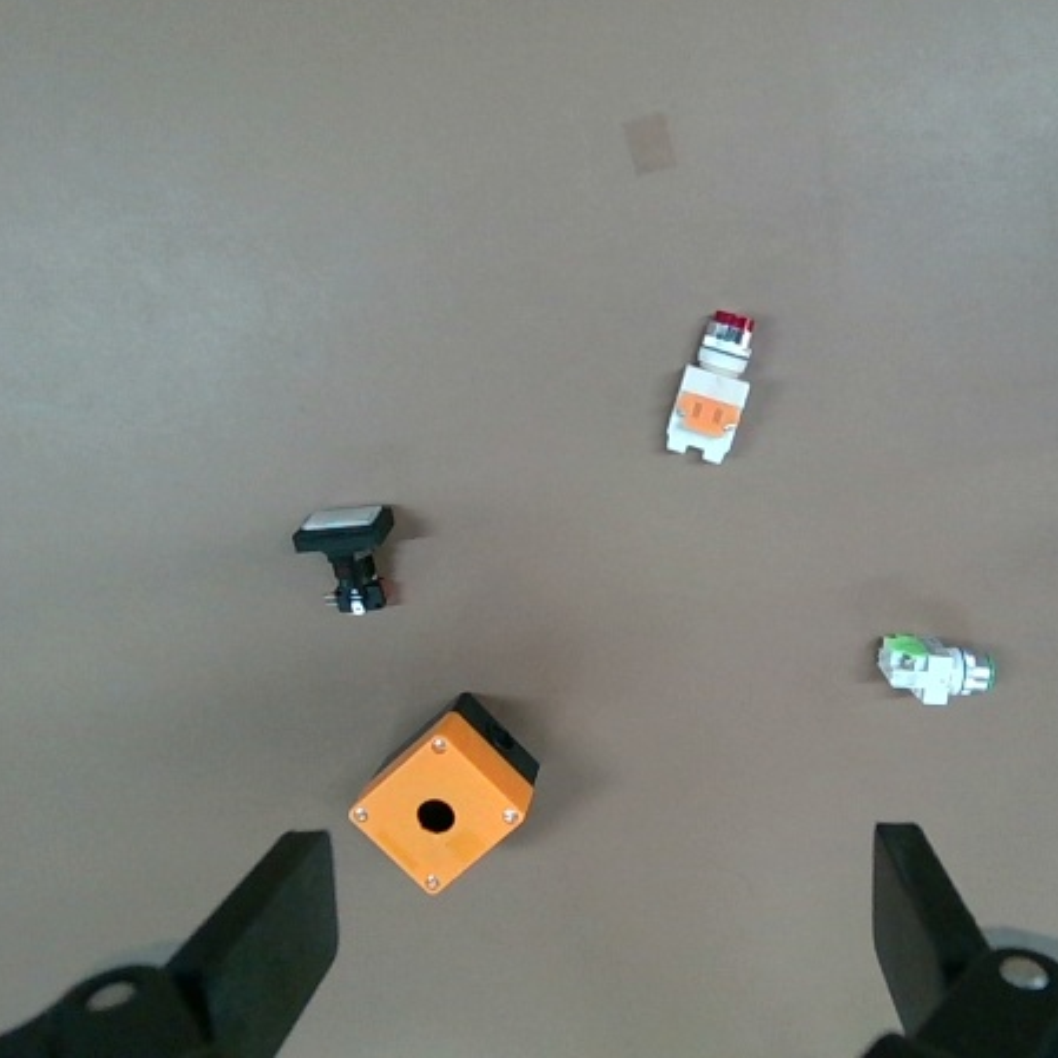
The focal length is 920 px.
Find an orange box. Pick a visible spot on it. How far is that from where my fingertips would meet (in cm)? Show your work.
Where the fingertips would meet: at (609, 847), depth: about 16.4 cm
Orange box: at (453, 792), depth: about 51.3 cm
Ahead = object depth - fingertip depth = 51.3 - 16.4 = 34.9 cm
Right of the fingertips: about -11.0 cm
Down from the fingertips: about 10.1 cm
Total distance = sqrt(ahead^2 + right^2 + down^2) = sqrt(34.9^2 + (-11.0)^2 + 10.1^2) = 38.0 cm
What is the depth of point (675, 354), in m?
0.528
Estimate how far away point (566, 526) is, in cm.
54.9
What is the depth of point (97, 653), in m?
0.568
